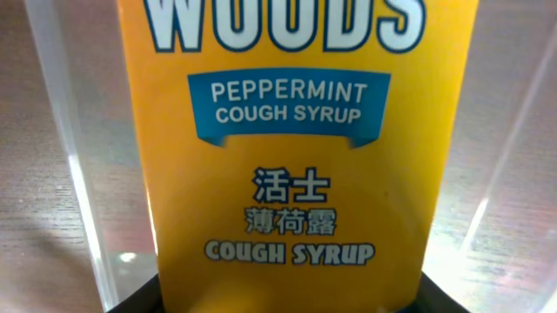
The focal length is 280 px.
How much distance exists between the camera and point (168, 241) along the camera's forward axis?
0.190 feet

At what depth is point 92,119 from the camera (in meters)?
0.174

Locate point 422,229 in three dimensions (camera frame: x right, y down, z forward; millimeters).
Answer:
(29, 14, 55)

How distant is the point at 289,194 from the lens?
0.172ft

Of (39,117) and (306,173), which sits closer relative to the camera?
(306,173)

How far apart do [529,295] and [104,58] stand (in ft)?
1.076

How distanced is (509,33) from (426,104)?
140 mm

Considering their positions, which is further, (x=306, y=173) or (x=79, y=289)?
(x=79, y=289)

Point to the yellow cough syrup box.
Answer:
(296, 130)

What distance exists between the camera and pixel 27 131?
181 millimetres

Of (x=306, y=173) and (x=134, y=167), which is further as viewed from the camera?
(x=134, y=167)

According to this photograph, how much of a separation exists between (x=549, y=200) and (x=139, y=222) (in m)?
0.272

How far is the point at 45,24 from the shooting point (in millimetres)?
154

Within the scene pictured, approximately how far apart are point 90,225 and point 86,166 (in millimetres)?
50

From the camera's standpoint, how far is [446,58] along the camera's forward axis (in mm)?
46

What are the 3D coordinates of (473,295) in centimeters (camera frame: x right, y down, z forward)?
(14.8, 10.5, 21.0)

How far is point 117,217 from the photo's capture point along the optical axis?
0.203 metres

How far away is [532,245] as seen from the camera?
0.189 meters
